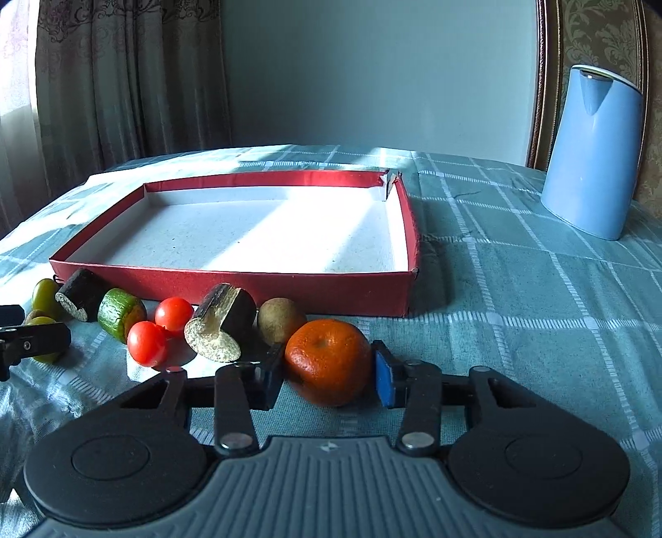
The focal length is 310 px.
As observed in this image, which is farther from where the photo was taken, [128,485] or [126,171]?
[126,171]

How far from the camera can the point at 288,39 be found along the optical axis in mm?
923

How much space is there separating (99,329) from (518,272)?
33.7 centimetres

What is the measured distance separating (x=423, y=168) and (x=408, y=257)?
12.16 inches

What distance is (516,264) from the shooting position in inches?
9.30

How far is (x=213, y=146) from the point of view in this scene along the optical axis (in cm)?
122.6

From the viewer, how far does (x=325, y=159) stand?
0.50m

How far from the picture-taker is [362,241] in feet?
0.88

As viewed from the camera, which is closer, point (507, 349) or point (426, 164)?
point (507, 349)

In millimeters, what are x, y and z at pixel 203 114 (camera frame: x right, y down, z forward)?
(-532, -691, 1113)

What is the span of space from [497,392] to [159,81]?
3.961 ft

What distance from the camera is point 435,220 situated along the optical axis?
302 mm

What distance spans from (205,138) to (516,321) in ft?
4.38

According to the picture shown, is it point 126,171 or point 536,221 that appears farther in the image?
point 126,171

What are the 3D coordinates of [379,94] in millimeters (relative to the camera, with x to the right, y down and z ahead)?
(177, -633, 934)

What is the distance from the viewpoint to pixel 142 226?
0.31 metres

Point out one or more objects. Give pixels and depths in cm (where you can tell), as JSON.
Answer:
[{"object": "blue kettle", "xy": [592, 154]}, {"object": "orange mandarin", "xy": [329, 361], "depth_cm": 12.4}, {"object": "checked tablecloth", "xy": [518, 299], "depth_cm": 20.0}, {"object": "brown longan", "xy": [280, 319], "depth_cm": 16.5}]

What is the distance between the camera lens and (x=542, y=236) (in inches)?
11.16
